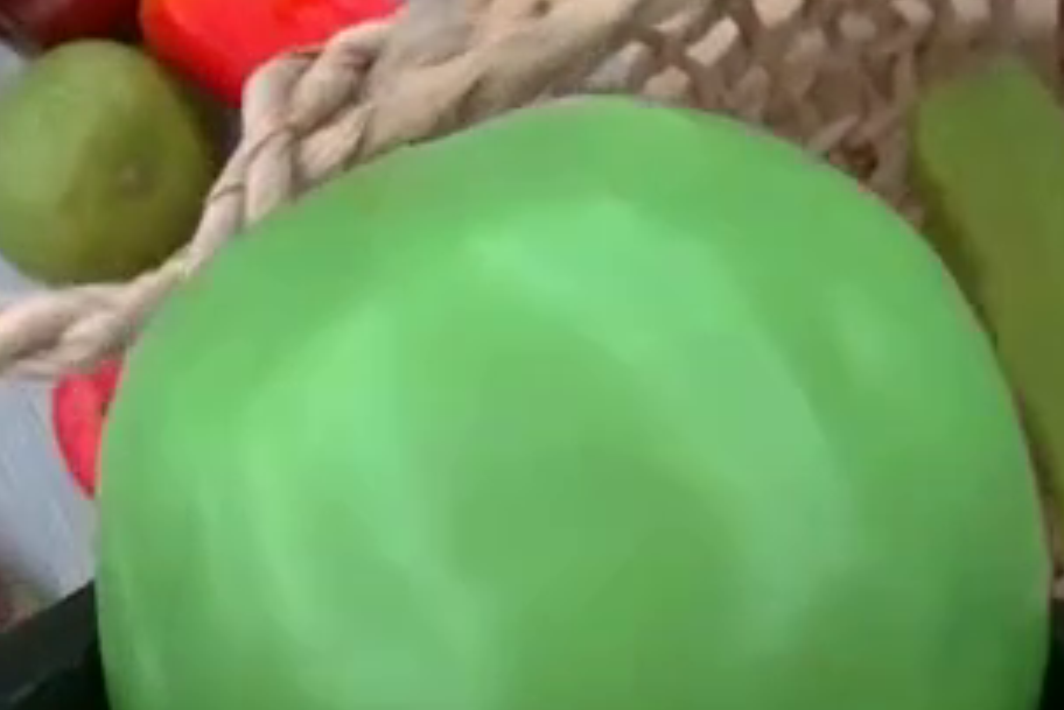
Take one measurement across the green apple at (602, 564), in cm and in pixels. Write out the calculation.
Physical span ≈ 7.4 cm
Edges: (99, 564), (1048, 564)
Apparent span = 1048 - 99 = 949 px
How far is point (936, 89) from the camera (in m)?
0.290
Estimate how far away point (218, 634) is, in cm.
8.1
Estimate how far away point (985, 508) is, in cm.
8.4
